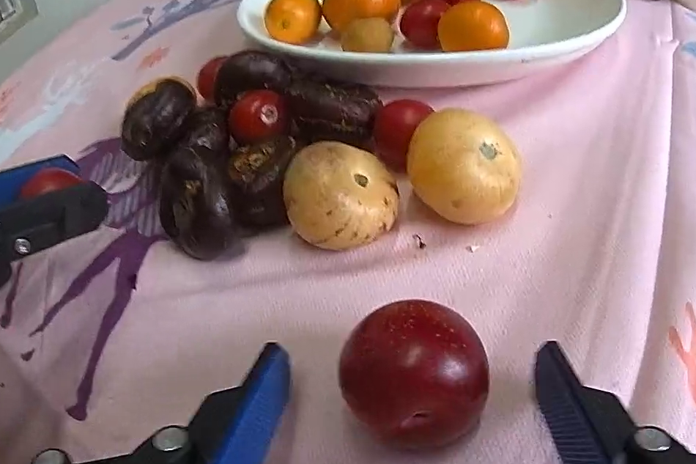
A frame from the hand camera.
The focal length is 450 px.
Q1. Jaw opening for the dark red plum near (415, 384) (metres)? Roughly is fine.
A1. 0.04 metres

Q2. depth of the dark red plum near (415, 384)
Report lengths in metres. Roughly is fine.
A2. 0.10 metres

